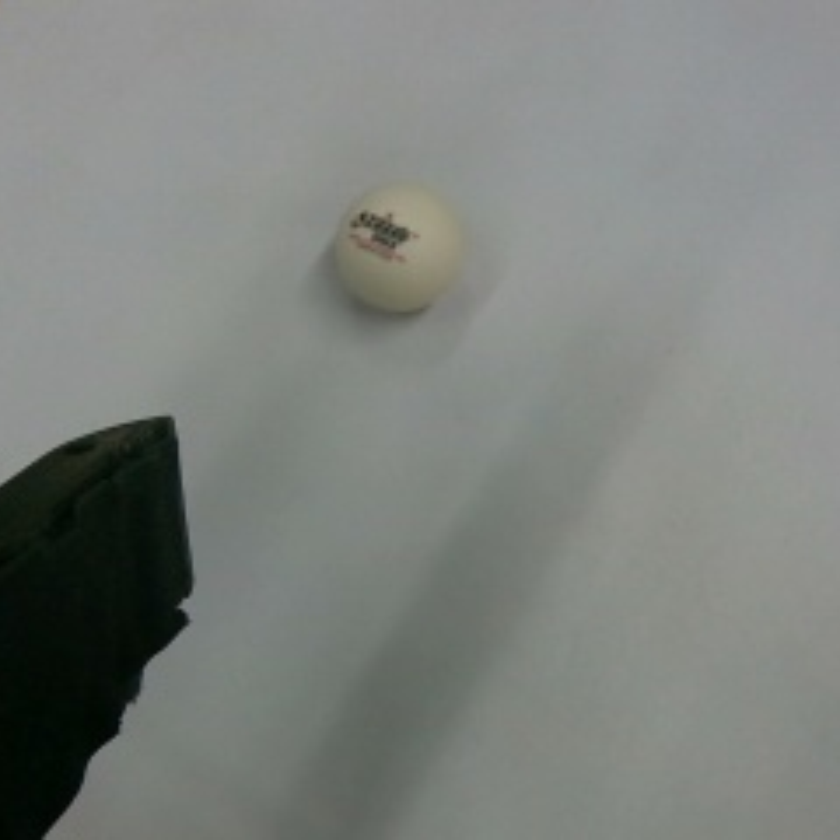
Is the width of the white table tennis ball above 20 millimetres? (Y/N)
=> Y.
